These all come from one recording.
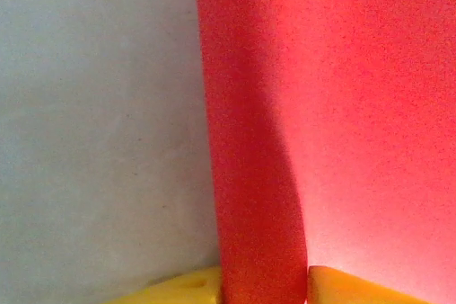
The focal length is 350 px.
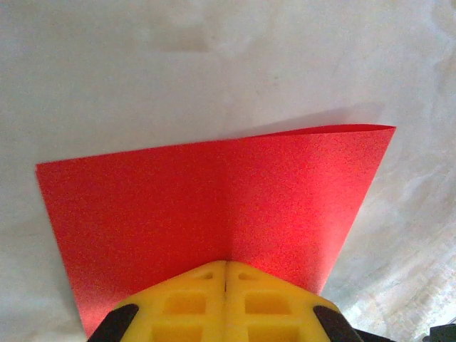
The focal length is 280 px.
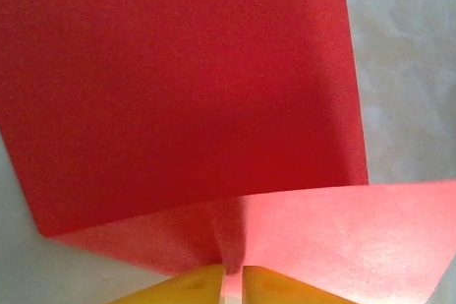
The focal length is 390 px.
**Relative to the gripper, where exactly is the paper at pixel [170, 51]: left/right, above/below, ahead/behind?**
1.5 cm left, then 5.2 cm up, then 1.7 cm forward.

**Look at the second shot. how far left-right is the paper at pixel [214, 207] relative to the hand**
0.3 cm left.

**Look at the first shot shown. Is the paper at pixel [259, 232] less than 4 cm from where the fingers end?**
Yep.

